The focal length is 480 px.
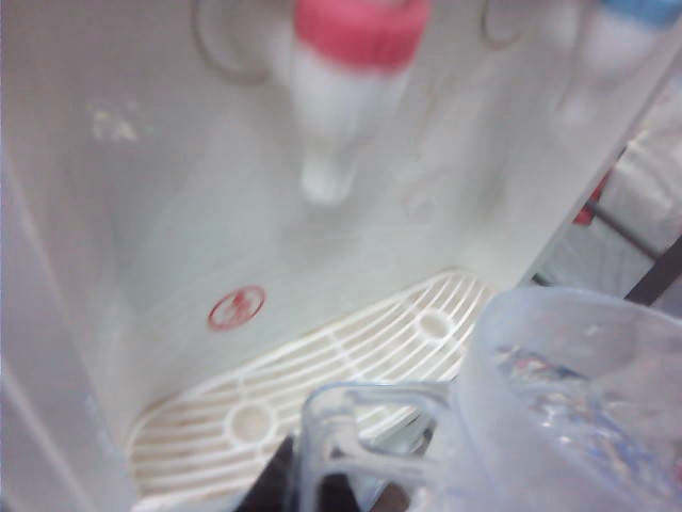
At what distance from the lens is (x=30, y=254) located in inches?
3.40

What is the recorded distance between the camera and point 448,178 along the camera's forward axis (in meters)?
0.240

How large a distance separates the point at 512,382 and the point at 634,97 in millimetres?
143

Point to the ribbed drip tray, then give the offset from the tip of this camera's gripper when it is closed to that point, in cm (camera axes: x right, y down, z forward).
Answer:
[290, 386], offset (-2.1, 2.8, 15.4)

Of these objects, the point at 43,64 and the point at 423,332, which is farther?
the point at 423,332

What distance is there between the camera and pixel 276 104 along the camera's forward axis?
0.147 m

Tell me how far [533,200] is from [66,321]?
0.229m

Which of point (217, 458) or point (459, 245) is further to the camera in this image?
point (459, 245)

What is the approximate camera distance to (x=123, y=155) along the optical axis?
0.428 ft

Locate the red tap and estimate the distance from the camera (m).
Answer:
[346, 75], 0.090 m

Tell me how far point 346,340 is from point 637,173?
14.38 inches

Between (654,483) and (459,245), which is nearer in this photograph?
(654,483)

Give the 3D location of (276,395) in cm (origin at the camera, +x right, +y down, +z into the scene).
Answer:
(-3.7, 6.9, 24.4)

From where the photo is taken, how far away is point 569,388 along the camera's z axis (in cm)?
14.1

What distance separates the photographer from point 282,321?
24.1 centimetres

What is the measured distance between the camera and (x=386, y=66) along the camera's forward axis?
0.300ft

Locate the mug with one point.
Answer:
[554,417]

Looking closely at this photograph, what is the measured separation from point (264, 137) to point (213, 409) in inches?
5.50

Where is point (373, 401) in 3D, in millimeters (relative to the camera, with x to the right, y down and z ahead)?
(6, 35, 119)

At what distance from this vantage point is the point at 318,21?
3.34 inches
